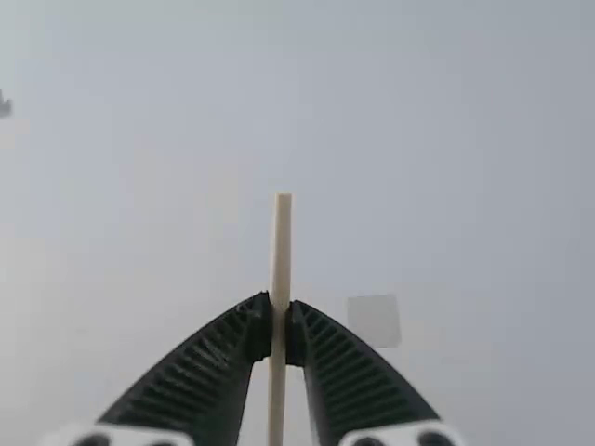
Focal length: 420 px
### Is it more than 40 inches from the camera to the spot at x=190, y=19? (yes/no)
No.

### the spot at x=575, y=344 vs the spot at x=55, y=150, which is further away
The spot at x=55, y=150.

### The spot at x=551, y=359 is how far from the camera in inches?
About 14.0 inches.

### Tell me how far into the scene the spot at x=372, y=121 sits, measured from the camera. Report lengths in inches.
About 16.0 inches.

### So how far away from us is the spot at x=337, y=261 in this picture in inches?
About 15.4 inches.

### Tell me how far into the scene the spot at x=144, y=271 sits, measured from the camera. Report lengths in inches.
About 16.4 inches.

